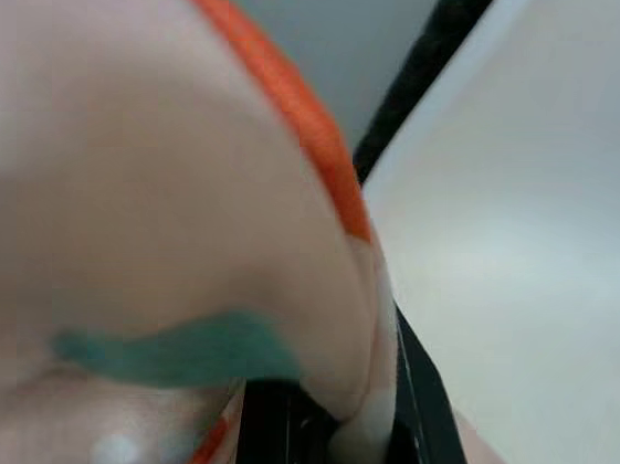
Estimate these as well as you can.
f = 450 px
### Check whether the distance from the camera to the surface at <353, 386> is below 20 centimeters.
yes

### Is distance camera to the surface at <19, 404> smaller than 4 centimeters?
no

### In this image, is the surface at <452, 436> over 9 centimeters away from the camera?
no

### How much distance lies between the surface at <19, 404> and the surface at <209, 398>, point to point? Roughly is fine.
They're about 4 centimeters apart.

